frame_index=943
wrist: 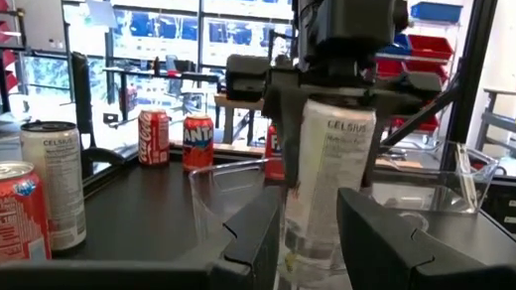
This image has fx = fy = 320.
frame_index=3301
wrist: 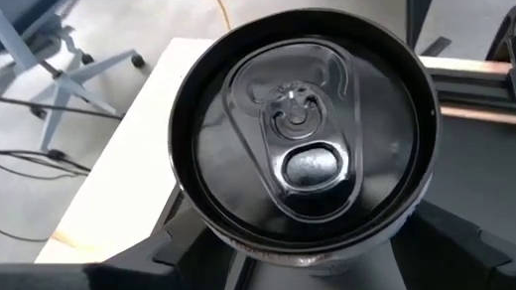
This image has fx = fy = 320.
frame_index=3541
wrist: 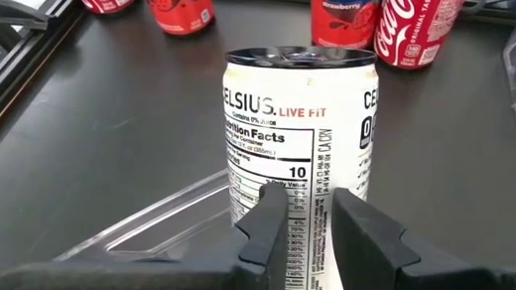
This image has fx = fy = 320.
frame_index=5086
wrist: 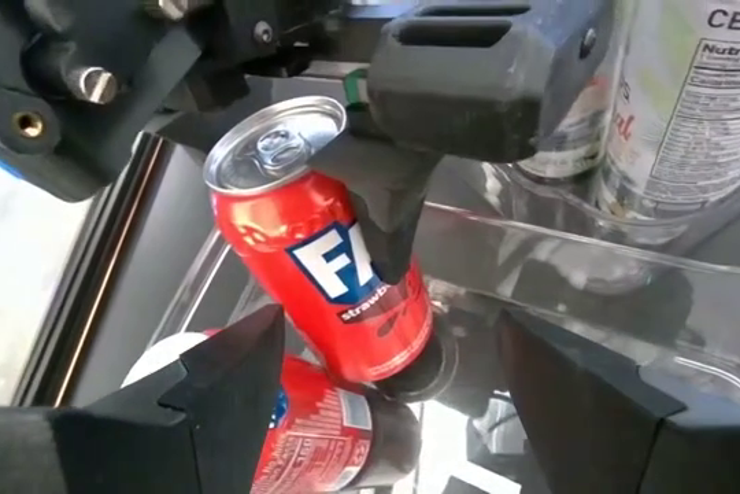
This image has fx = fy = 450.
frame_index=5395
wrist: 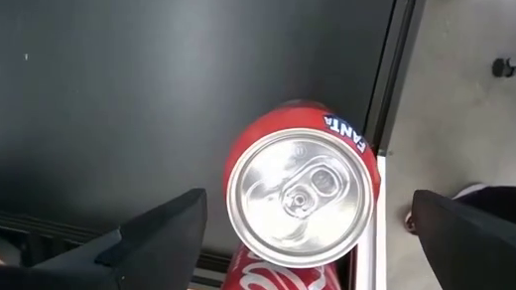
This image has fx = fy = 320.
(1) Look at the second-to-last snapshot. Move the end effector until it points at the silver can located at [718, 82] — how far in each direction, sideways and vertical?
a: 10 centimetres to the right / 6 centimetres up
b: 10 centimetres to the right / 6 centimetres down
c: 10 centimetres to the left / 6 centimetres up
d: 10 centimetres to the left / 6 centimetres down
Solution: a
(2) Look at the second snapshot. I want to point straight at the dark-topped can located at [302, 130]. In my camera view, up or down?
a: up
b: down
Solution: a
